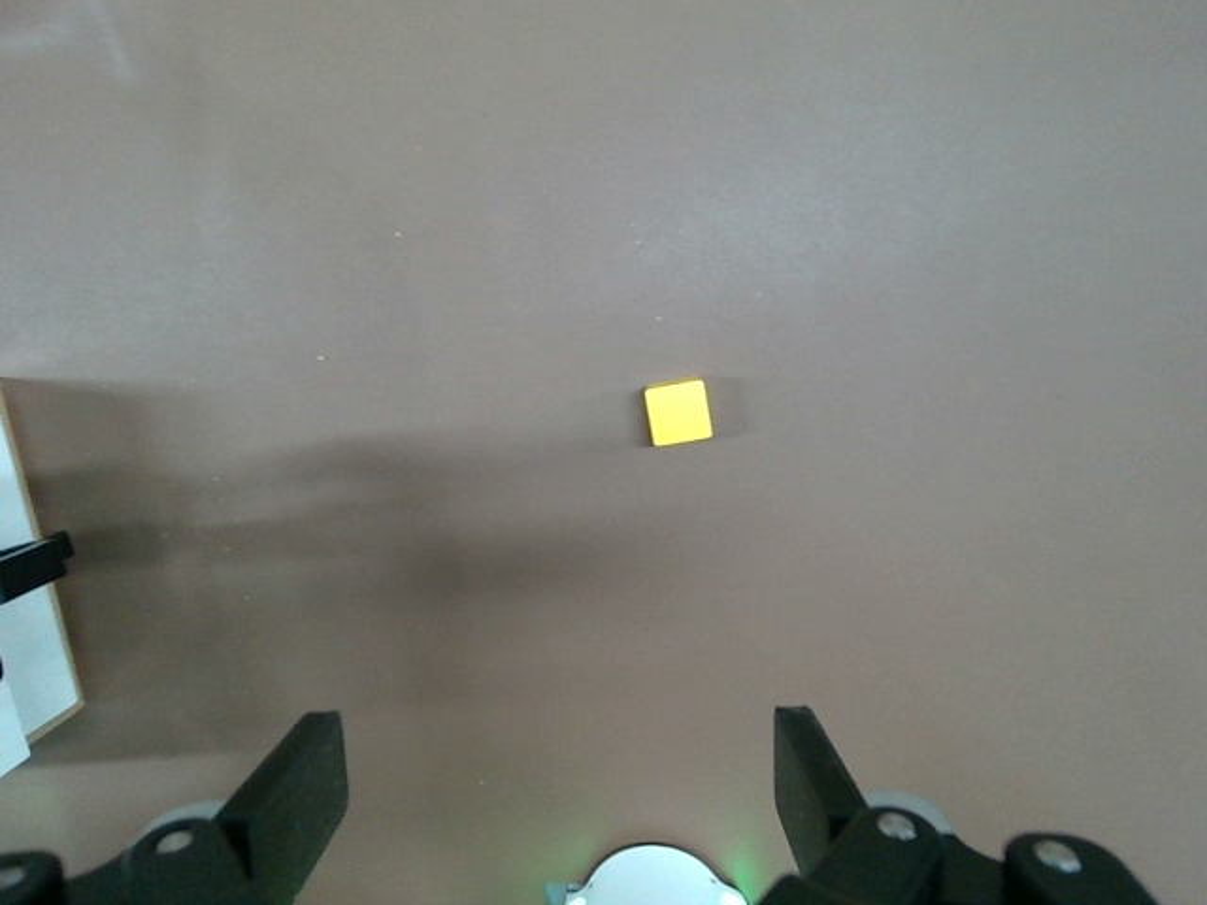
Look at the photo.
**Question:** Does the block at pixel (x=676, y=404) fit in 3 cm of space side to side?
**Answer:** no

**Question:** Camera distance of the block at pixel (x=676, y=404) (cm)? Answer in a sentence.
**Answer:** It's roughly 62.5 cm from the lens.

